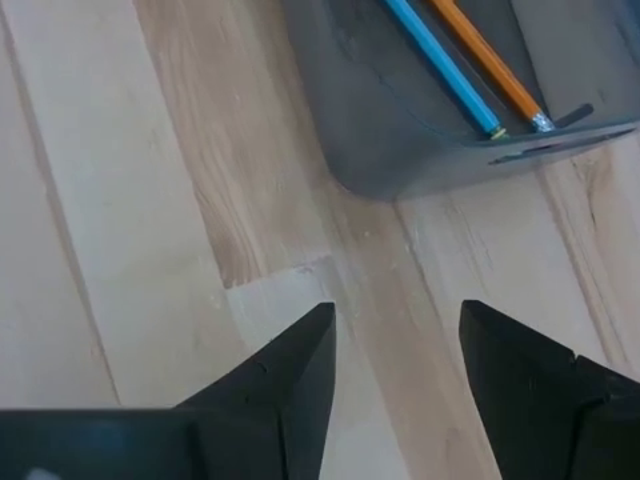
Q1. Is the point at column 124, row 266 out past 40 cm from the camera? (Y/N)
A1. N

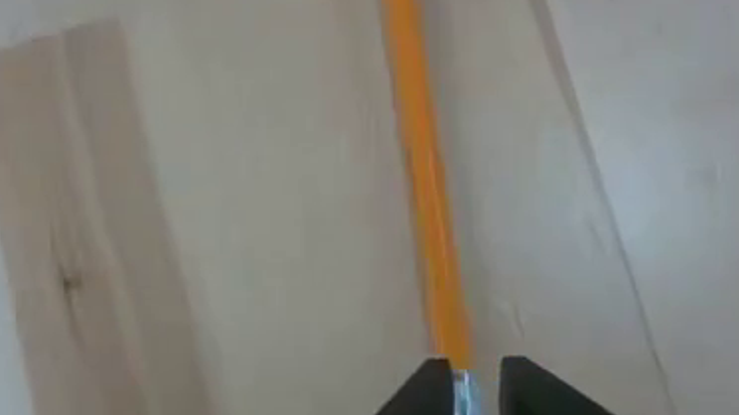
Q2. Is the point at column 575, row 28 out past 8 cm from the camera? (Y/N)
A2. Y

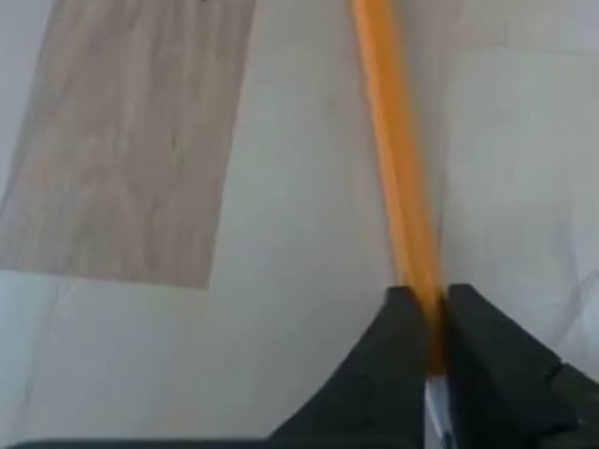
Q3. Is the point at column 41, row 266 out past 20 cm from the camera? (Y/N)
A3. N

